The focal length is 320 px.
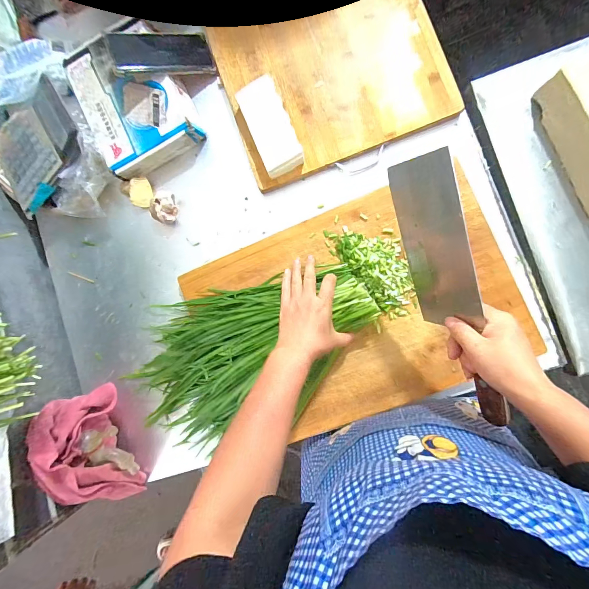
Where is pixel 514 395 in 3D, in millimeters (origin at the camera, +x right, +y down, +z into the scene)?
(216, 99, 313)

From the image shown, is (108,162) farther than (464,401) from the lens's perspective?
Yes

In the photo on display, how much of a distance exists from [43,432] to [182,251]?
13.55 inches

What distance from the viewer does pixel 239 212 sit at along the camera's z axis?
564 millimetres

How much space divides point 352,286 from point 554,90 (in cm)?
40.7

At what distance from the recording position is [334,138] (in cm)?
52.7

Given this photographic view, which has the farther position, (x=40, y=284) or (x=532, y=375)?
(x=40, y=284)

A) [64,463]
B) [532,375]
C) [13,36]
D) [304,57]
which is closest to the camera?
[532,375]

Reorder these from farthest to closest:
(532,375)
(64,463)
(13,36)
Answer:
(13,36), (64,463), (532,375)

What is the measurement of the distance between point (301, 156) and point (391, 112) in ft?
0.536

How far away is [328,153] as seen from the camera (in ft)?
1.733

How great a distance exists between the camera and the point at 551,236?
507 millimetres

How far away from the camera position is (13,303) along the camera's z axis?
1.815 ft

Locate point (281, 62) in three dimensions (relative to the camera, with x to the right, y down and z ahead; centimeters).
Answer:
(-2.2, -39.3, 54.1)

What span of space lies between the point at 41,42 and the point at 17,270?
0.420m

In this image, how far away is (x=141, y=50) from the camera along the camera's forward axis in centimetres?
54.0

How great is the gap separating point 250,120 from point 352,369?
434 mm

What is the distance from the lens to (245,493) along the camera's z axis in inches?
12.10

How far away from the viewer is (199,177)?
0.577 m

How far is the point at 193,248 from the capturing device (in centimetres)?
57.8

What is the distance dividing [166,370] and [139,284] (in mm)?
172

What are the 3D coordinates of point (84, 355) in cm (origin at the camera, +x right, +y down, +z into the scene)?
(-40.1, 11.6, 60.8)

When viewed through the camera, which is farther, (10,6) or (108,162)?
(10,6)
